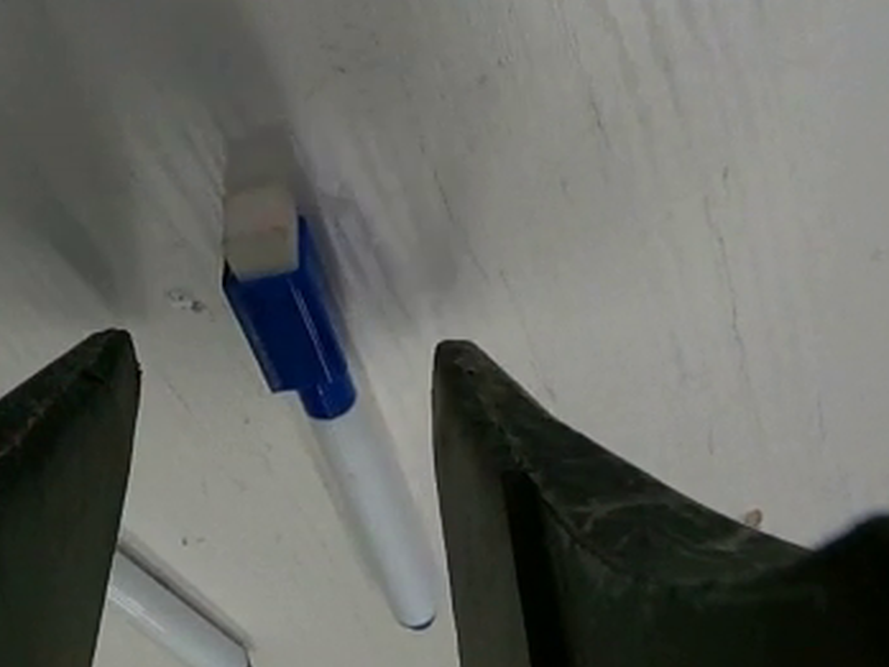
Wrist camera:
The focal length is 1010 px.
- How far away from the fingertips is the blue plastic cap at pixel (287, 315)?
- approx 1.1 cm
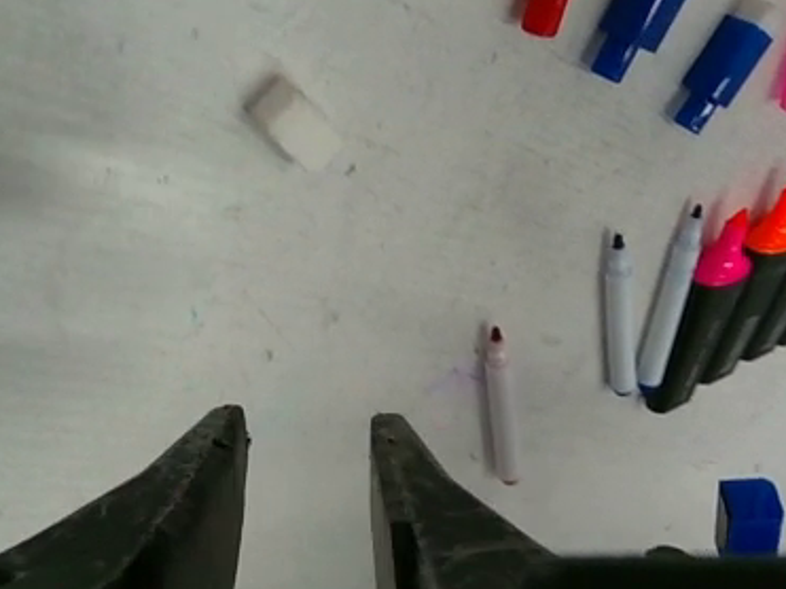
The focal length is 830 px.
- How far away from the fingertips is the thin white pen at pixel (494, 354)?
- approx 13.8 cm
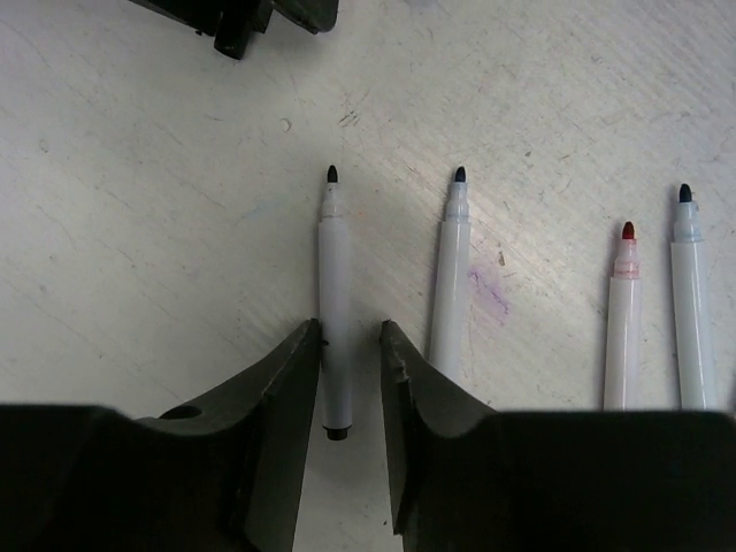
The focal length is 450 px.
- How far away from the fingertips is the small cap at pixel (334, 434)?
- approx 3.6 cm
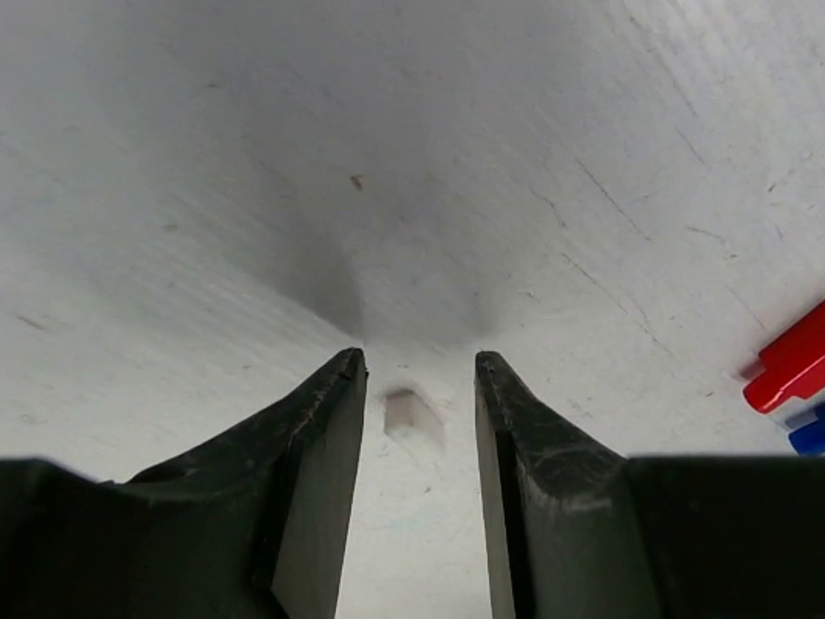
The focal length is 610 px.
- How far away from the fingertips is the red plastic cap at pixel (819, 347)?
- approx 10.0 cm
